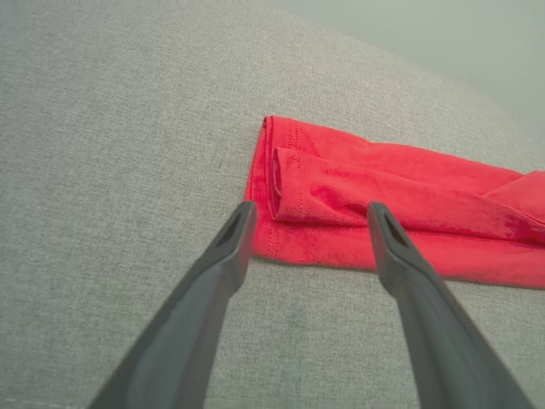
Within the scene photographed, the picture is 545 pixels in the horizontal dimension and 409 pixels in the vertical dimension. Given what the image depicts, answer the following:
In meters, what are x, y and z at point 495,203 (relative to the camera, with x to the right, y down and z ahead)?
(0.161, 0.000, 0.184)

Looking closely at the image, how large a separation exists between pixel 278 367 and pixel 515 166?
30.8 centimetres

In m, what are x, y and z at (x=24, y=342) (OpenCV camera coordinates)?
(-0.110, 0.062, 0.131)

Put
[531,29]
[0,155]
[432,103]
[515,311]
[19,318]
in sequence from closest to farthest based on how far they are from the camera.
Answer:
[19,318] < [0,155] < [515,311] < [432,103] < [531,29]

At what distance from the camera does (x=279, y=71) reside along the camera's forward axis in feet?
0.806

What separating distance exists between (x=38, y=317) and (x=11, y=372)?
2.4 centimetres

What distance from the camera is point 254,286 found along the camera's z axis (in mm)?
156

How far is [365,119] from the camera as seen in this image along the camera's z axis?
0.238m

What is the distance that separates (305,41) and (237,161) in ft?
0.643

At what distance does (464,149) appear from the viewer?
25.5 centimetres

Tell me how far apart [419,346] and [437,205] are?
0.472 feet

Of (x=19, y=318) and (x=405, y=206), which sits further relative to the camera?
(x=405, y=206)

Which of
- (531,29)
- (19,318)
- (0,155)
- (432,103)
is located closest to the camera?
(19,318)

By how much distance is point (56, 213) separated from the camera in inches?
5.93

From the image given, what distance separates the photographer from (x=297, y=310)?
6.15 inches

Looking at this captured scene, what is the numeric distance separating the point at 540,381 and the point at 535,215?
12.0cm

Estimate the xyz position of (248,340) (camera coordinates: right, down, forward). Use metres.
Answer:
(-0.012, 0.070, 0.148)

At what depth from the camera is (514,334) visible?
17.9cm

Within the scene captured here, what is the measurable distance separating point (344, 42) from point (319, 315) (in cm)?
32.0

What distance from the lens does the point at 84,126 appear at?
0.571 feet

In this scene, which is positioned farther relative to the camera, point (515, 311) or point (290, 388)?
point (515, 311)

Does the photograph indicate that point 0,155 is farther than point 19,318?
Yes

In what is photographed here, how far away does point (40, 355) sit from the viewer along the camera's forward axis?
0.131 m
